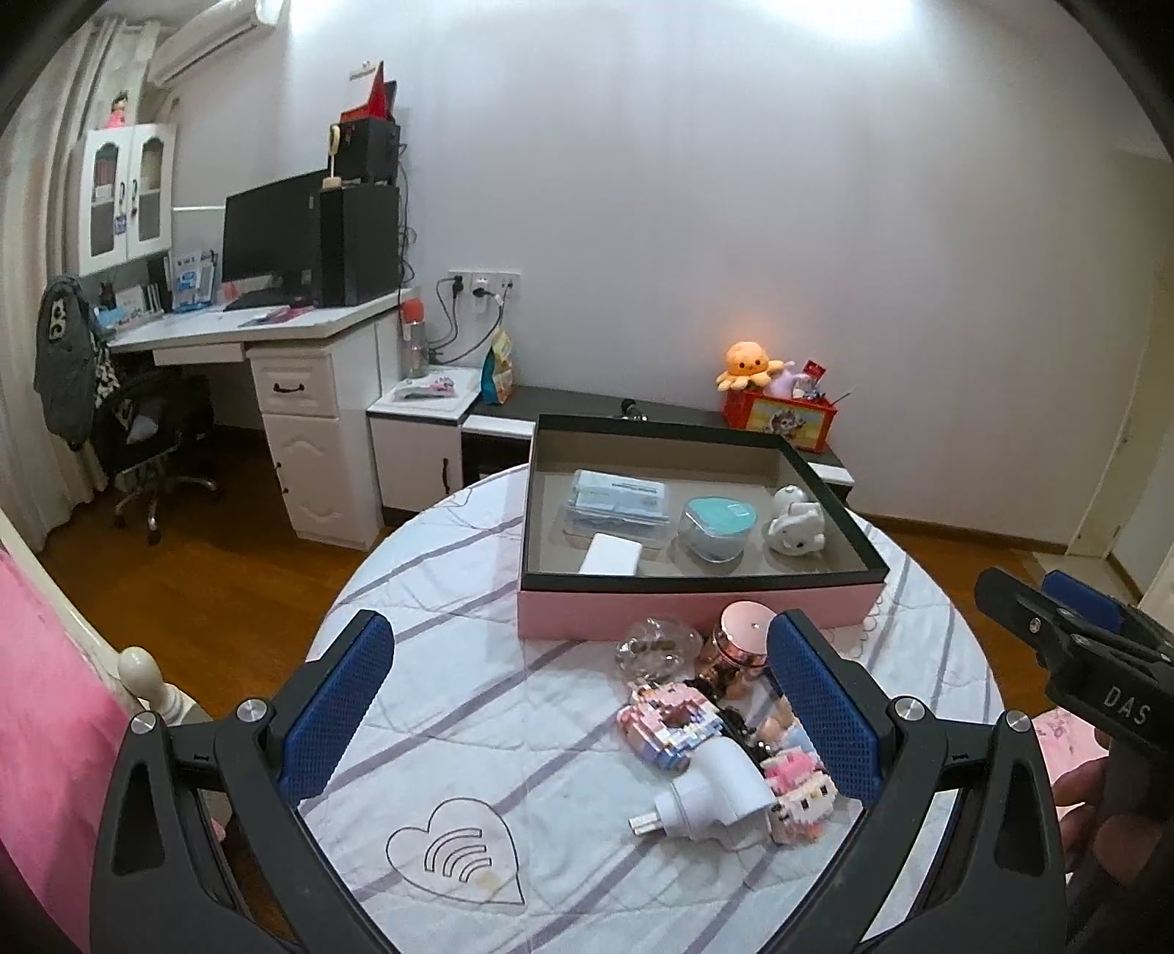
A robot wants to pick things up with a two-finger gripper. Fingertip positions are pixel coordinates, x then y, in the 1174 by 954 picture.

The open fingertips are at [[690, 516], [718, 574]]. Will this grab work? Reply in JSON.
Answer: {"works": true}

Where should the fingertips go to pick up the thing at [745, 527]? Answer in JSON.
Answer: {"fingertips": [[680, 558], [759, 539]]}

